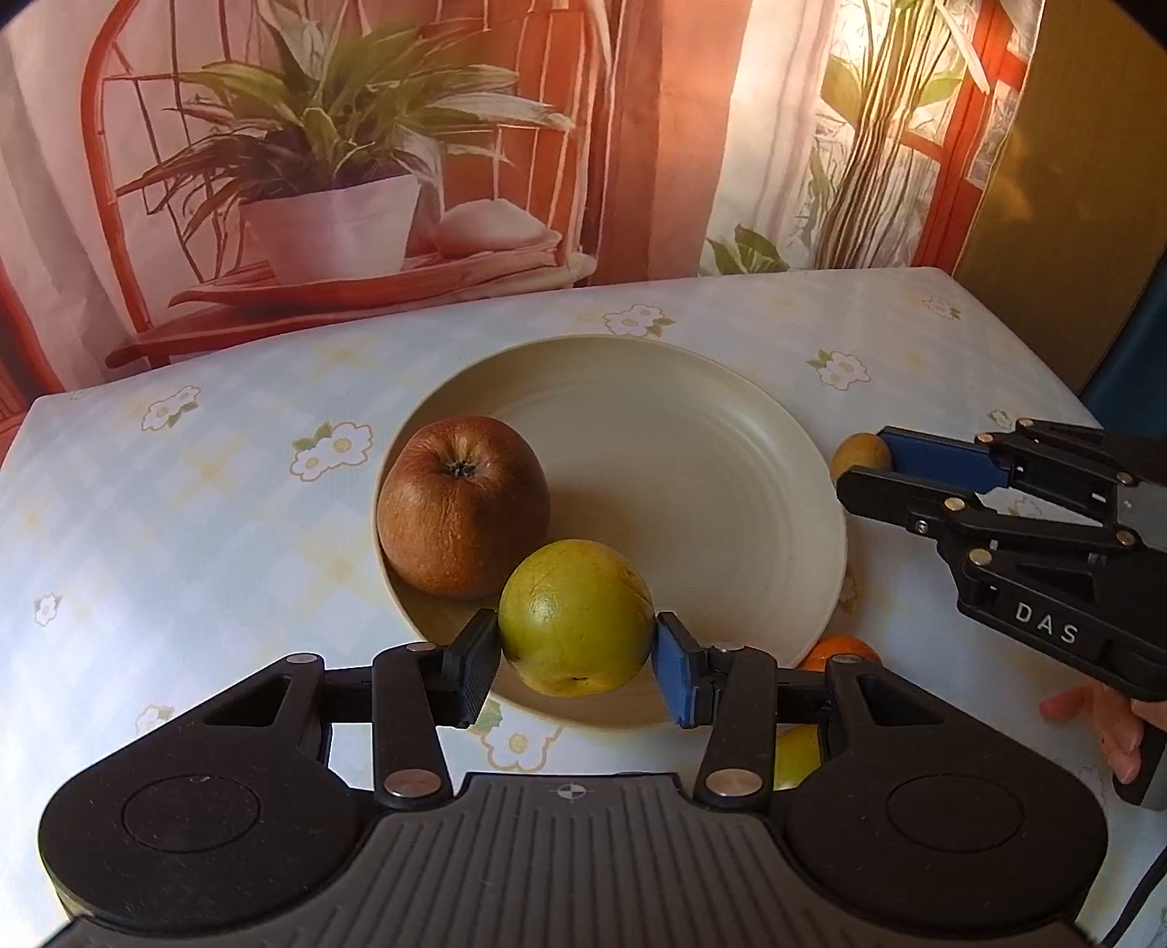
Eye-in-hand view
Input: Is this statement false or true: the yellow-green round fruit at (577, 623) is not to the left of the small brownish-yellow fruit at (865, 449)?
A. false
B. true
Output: A. false
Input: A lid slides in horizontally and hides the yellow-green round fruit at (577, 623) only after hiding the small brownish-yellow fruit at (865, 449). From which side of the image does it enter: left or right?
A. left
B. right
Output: B. right
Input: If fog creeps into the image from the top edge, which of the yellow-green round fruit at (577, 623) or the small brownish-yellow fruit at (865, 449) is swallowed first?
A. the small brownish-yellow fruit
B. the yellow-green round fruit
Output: A. the small brownish-yellow fruit
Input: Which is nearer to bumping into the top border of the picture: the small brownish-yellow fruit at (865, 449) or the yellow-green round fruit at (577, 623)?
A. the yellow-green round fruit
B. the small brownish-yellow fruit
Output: B. the small brownish-yellow fruit
